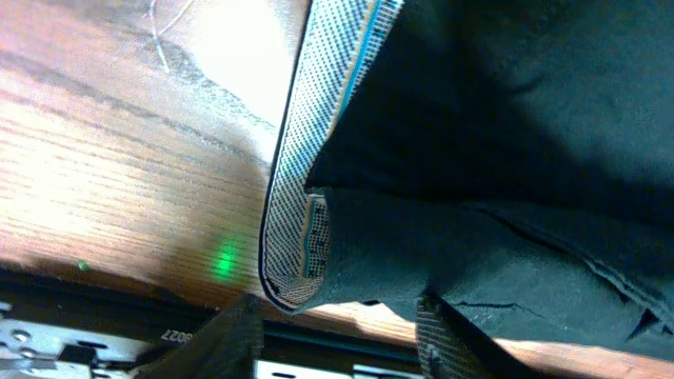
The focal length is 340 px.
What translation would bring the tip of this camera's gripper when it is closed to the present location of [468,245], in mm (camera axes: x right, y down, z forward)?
(55, -10, 48)

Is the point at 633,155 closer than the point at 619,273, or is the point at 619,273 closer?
the point at 633,155

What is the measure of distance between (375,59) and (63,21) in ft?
0.352

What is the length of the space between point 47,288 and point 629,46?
0.995ft

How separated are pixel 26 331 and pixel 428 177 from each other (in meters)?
0.226

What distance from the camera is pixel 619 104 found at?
136mm

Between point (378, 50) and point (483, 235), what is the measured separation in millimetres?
90

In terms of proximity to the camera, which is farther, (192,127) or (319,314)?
(319,314)

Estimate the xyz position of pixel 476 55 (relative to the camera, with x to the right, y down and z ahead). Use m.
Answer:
(0.049, -0.049, 0.123)

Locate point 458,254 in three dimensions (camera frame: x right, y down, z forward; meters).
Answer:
(0.049, 0.026, 0.140)

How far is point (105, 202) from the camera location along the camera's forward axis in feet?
0.541

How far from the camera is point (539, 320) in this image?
0.710 feet

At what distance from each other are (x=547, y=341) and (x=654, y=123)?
0.574 feet

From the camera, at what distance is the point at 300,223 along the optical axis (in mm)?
161

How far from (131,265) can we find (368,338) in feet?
0.533

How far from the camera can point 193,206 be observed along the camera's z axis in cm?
16.7

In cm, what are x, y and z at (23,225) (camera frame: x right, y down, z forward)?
(-16.3, 1.8, 17.4)

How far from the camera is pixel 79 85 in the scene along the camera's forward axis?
12.9 cm

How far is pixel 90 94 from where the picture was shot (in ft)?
0.429

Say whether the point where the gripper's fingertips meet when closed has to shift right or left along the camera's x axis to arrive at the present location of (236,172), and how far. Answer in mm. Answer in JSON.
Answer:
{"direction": "left", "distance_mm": 45}

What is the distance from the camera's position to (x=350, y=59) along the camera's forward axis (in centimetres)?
12.2

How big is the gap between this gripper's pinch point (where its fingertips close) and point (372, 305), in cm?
13.4

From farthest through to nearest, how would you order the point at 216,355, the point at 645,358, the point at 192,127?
the point at 645,358 > the point at 192,127 > the point at 216,355

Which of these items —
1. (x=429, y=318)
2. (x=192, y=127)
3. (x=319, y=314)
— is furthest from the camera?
(x=319, y=314)

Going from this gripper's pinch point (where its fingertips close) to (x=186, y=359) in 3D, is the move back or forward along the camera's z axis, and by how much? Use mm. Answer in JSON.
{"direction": "back", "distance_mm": 36}

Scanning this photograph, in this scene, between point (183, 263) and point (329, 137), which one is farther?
point (183, 263)

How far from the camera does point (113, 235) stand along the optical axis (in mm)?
179
